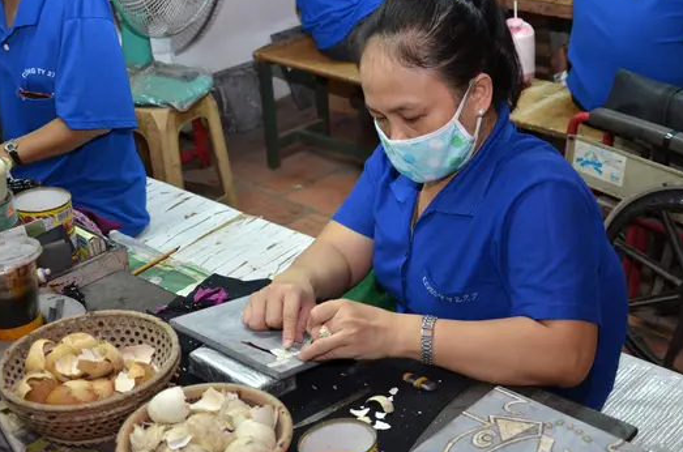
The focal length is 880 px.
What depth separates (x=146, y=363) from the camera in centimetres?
138

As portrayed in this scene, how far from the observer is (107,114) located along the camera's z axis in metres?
2.41

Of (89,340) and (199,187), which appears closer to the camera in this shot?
(89,340)

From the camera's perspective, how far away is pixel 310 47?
4.42 meters

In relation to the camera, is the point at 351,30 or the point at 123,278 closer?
the point at 123,278

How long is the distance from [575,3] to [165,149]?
66.0 inches

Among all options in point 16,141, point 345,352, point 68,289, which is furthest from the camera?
point 16,141

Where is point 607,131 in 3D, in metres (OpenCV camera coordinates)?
(0.82, -0.29, 2.70)

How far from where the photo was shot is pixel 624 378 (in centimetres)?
205

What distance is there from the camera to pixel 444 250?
1545 millimetres

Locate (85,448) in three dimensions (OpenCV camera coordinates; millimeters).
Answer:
(-370, 322, 1283)

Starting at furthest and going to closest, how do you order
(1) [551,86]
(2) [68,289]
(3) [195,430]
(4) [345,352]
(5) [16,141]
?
(1) [551,86], (5) [16,141], (2) [68,289], (4) [345,352], (3) [195,430]

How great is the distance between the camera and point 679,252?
8.28ft

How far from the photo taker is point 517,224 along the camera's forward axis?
1.42 m

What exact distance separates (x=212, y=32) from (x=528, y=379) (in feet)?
12.3

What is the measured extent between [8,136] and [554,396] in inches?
76.7

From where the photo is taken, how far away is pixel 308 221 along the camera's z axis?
4.10 meters

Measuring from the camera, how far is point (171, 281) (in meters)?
2.09

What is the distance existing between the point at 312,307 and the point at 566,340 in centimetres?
44

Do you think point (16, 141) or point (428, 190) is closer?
point (428, 190)

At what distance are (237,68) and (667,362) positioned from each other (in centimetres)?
311

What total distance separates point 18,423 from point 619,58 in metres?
2.41

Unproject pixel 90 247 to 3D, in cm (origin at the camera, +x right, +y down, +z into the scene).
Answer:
(-52, 4, 184)
